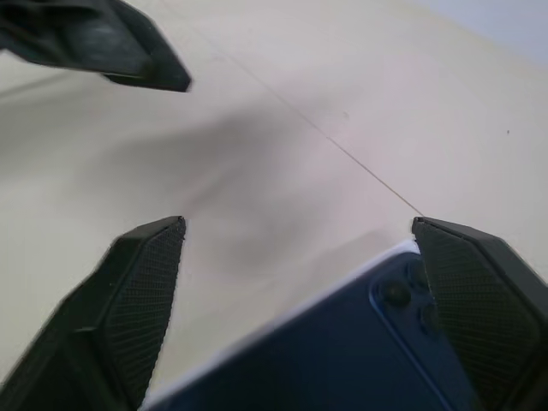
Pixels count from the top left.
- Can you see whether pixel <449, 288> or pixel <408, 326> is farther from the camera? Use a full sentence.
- Between pixel <408, 326> and pixel <449, 288>, the one that lies farther from the camera is pixel <408, 326>.
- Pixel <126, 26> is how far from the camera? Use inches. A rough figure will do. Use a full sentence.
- In camera coordinates, pixel <126, 26> has a depth of 5in.
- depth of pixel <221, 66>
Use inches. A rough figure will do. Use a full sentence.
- Pixel <221, 66> is at a depth of 12in.
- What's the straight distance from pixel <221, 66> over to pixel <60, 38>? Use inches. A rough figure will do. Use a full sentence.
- The distance from pixel <221, 66> to pixel <60, 38> is 8in.
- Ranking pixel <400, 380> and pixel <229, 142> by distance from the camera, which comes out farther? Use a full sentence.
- Between pixel <400, 380> and pixel <229, 142>, the object deeper in the scene is pixel <229, 142>.
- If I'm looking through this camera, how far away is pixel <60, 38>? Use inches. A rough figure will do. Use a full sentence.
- The photo places pixel <60, 38> at a depth of 5in.
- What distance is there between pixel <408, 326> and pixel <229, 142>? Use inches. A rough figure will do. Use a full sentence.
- The distance of pixel <408, 326> from pixel <229, 142> is about 6in.
